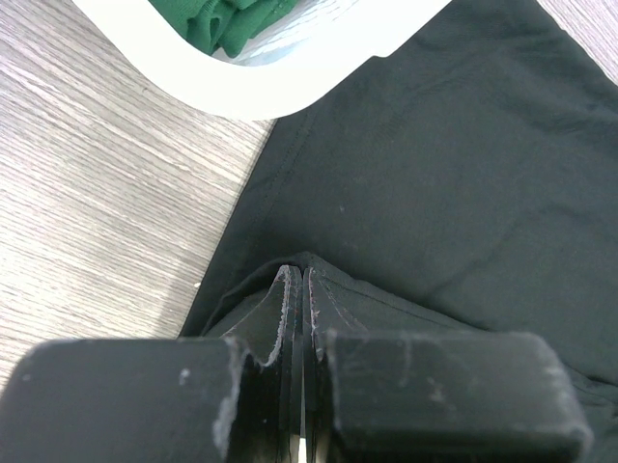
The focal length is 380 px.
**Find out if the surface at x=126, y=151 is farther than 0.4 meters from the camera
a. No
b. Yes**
a

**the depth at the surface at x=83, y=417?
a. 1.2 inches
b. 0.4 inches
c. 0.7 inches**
a

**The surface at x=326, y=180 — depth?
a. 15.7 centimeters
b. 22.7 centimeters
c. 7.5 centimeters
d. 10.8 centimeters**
b

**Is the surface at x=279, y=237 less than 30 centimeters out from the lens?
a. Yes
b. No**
a

